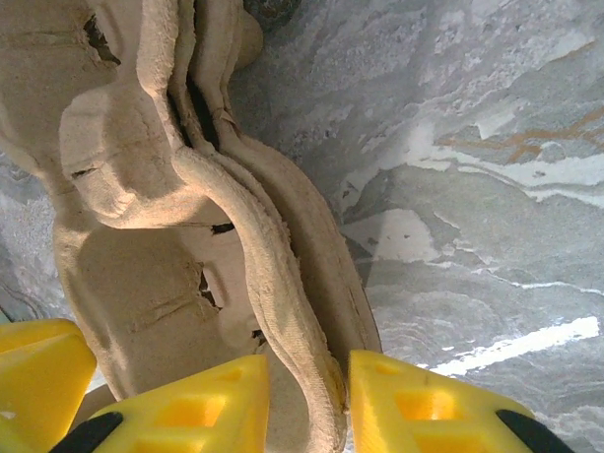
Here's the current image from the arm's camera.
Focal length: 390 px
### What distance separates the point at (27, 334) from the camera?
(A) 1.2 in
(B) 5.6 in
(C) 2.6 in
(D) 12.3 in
B

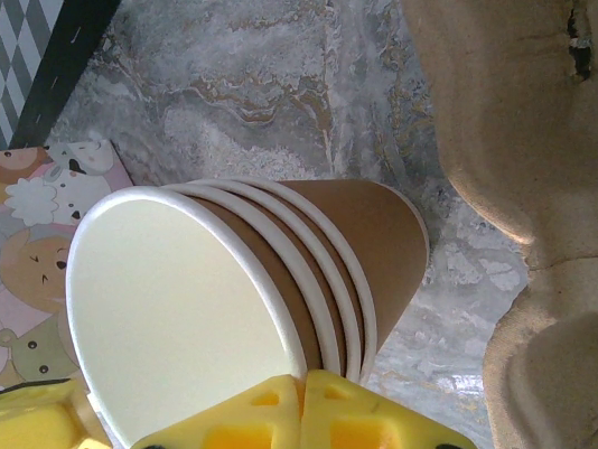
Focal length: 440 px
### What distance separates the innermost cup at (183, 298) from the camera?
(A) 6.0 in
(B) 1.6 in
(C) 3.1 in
A

